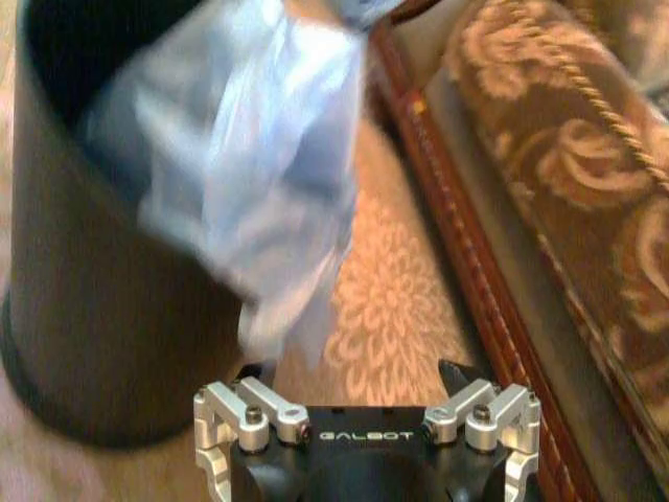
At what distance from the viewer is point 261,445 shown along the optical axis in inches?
4.58

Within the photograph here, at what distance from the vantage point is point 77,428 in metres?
0.30

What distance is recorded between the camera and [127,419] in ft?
0.95

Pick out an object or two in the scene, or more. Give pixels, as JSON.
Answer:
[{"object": "garbage bag", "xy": [261, 178]}, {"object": "trash bin", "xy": [106, 315]}]

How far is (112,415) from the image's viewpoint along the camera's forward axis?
28.4 cm

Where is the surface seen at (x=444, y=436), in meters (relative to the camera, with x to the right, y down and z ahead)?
(0.039, 0.048, 0.123)

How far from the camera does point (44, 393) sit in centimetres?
28.6

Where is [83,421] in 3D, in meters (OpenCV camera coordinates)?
(-0.221, 0.105, 0.293)

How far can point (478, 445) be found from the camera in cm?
12.1

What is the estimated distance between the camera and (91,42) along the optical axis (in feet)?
0.78

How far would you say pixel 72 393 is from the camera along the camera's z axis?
0.27m
